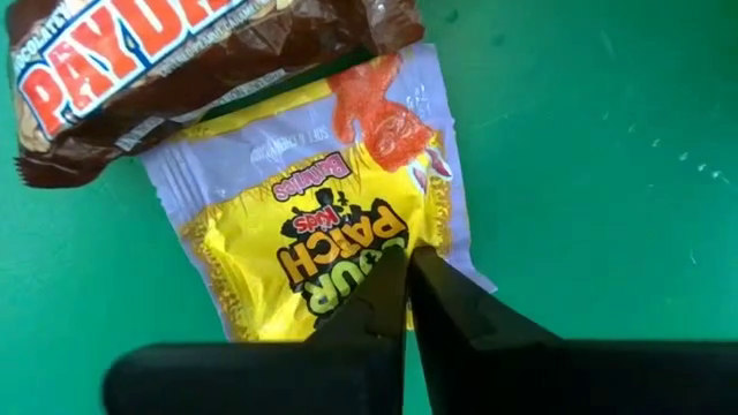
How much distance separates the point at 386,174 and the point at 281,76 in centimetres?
3.5

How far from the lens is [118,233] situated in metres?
0.107

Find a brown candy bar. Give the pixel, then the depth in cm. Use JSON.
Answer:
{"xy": [173, 58], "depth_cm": 7.0}

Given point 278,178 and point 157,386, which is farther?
point 278,178

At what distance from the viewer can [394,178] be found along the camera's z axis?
0.097m

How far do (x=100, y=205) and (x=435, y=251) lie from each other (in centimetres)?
9.5

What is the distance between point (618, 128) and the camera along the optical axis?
10.0 centimetres

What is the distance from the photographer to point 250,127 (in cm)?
9.5

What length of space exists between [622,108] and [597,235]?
36 mm

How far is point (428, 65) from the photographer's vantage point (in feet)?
0.302

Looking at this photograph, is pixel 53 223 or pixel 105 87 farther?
pixel 53 223

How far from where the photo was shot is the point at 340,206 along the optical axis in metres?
0.098

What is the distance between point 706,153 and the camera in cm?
10.3

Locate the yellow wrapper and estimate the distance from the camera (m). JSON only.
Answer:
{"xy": [347, 271], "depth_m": 0.101}

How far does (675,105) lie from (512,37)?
0.049m

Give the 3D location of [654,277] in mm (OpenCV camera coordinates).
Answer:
(89, 22, 113)

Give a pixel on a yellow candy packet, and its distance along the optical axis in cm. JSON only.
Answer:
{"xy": [295, 248], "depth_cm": 10.0}

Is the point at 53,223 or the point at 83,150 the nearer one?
the point at 83,150

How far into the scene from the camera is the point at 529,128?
100mm

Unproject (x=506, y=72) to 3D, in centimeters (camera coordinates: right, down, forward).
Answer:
(3.6, -3.5, 9.6)
